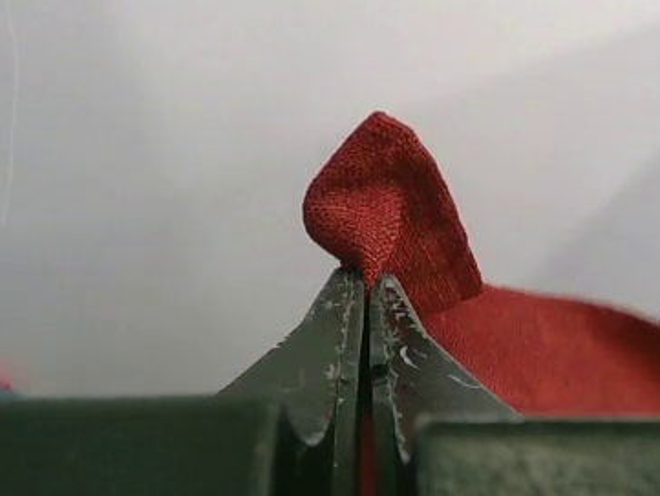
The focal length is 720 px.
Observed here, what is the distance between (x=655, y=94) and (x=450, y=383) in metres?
0.937

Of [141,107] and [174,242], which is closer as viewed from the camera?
[141,107]

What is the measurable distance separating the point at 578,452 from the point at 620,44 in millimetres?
926

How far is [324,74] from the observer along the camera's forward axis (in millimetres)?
778

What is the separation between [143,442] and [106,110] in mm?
758

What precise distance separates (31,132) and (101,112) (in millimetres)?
71

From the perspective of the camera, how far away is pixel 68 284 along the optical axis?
83.3cm

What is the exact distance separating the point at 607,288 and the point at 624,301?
0.046 metres

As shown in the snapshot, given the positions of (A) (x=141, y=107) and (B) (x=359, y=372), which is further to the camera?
(A) (x=141, y=107)

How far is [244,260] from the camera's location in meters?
0.873

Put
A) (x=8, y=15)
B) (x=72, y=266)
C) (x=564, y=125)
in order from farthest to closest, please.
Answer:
(x=564, y=125) > (x=72, y=266) > (x=8, y=15)

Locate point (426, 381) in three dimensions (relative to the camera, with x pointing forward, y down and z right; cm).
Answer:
(8.8, 1.6, 1.2)

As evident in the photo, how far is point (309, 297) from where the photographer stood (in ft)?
3.036

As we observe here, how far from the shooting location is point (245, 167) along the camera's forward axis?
811mm

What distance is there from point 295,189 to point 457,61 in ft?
0.792

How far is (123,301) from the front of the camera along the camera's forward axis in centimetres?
86.1

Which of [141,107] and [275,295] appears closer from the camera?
[141,107]

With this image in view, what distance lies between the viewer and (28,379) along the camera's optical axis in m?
0.884

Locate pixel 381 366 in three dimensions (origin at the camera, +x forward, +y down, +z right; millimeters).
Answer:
(95, 16, 7)

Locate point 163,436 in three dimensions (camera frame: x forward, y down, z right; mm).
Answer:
(34, 9, -8)

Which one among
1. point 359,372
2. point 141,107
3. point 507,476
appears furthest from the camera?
point 141,107

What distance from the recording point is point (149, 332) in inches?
35.11

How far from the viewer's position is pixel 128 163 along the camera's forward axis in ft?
2.550
